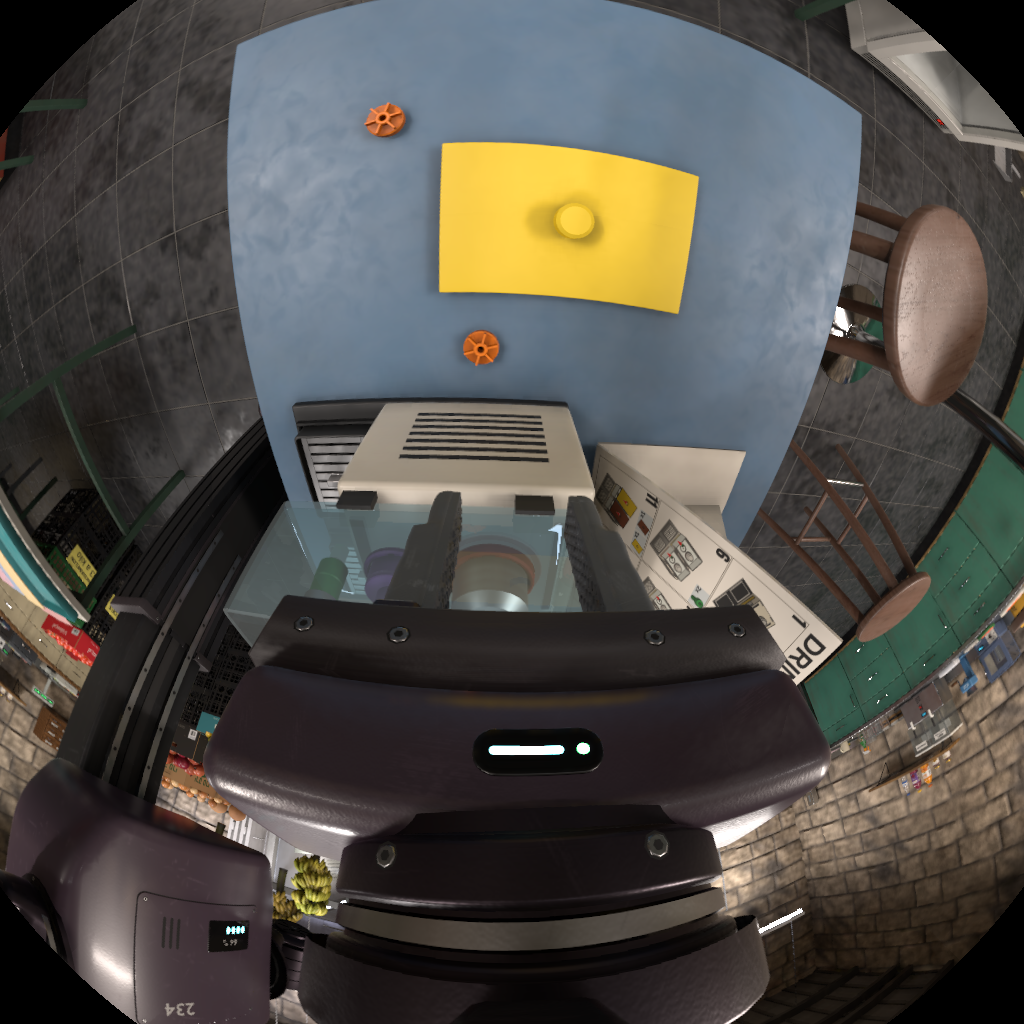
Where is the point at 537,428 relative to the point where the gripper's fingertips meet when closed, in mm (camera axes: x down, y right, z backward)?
(-71, 20, -150)

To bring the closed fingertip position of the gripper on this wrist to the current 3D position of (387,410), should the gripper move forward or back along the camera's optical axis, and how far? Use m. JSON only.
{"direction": "forward", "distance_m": 0.169}

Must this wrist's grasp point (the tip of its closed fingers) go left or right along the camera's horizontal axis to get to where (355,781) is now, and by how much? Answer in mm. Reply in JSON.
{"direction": "left", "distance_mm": 23}

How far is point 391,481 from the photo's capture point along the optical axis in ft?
0.815

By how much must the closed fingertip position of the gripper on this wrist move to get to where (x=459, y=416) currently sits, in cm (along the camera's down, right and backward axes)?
(-8.5, -4.7, -16.3)

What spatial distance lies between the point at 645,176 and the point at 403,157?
200mm

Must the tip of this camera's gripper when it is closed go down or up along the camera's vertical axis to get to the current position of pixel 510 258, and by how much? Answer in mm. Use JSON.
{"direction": "up", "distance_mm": 209}

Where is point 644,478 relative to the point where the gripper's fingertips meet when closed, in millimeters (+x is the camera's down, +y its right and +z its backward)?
(-32, 124, -182)

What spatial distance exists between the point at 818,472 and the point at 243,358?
6.565ft

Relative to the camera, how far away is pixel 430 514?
0.140 m

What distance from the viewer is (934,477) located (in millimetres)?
1291

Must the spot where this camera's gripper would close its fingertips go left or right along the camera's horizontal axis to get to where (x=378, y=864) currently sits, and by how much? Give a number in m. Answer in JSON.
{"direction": "left", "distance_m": 0.017}

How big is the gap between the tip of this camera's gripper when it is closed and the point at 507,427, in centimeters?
16.5

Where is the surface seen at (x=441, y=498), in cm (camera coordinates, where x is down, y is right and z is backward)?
(-0.5, -2.8, -15.0)

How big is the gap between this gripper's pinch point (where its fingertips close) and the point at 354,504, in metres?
0.126

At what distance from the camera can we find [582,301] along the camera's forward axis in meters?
0.301

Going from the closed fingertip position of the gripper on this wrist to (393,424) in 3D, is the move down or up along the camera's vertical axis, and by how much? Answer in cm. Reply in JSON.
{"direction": "up", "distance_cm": 7.6}

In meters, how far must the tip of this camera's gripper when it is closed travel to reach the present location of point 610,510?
0.267

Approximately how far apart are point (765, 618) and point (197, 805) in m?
5.680

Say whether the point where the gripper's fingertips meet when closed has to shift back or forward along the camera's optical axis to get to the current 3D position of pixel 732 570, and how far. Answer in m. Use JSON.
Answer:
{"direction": "forward", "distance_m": 0.118}
